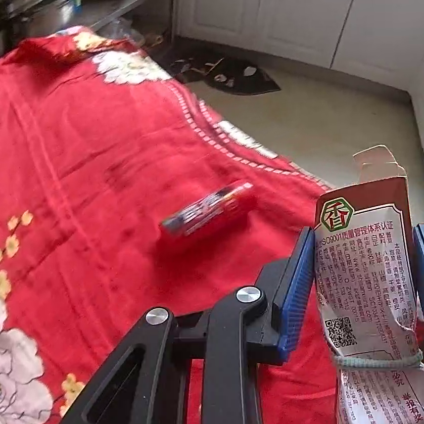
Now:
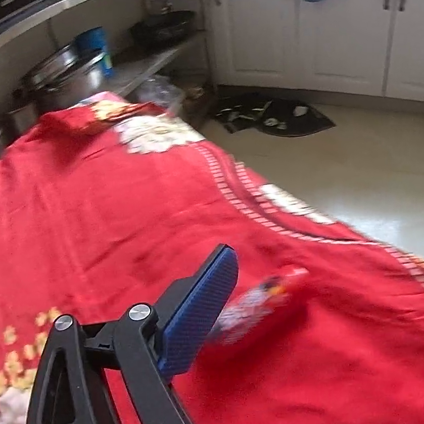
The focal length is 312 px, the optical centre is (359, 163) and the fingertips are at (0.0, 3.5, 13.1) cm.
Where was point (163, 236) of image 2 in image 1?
[134, 152]
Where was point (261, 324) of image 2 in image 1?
[213, 221]
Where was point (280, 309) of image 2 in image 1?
[229, 211]
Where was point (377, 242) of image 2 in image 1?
[310, 176]
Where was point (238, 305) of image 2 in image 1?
[196, 204]
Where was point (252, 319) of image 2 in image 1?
[207, 216]
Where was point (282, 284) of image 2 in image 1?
[233, 193]
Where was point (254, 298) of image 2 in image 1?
[210, 200]
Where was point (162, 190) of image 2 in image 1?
[136, 114]
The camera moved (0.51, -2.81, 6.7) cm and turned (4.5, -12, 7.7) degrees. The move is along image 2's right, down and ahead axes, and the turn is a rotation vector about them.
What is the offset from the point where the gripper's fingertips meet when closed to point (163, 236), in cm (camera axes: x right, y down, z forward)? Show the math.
Match in image 1: (134, 152)
Lens distortion: too large to triangulate
Depth ≈ 23.2 cm
Right of the camera ≈ -17.4 cm
Down from the camera ≈ 6.5 cm
From the fingertips = (right, down, depth) - fingertips = (-17.4, 6.5, 23.2) - (0.0, 3.5, 13.1) = (-17.4, 3.0, 10.1) cm
Between the fingers? no
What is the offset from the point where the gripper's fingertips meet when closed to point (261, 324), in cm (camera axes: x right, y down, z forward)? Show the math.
Match in image 1: (213, 221)
Lens distortion: too large to triangulate
Depth ≈ 18.0 cm
Right of the camera ≈ -6.5 cm
Down from the camera ≈ 10.7 cm
From the fingertips = (right, down, depth) - fingertips = (-6.5, 10.7, 18.0) - (0.0, 3.5, 13.1) = (-6.5, 7.2, 4.9) cm
Between the fingers? no
